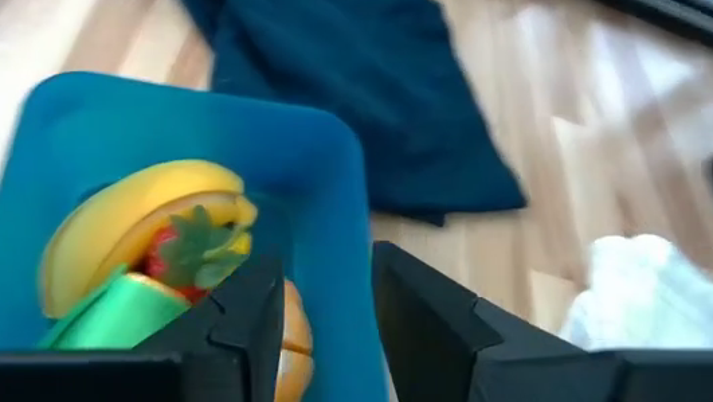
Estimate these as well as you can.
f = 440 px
**Question:** Vertical offset of the dark navy cloth located at (324, 31) w.r.t. gripper axis, tool frame. Measure in cm.
**Answer:** up by 5.5 centimeters

**Question:** If I wanted my jaws lined up with the yellow banana located at (100, 239), how far would I slide sideways in cm?
**Answer:** left by 8.7 centimeters

**Question:** Robot self-check: advance 10 centimeters in gripper direction; still short of the yellow banana located at (100, 239)? Write 1 for yes and 0 for no.
**Answer:** 0

**Question:** Approach-axis distance from fingertips to the dark navy cloth located at (324, 31), please. Measure in cm.
**Answer:** 22.4 centimeters

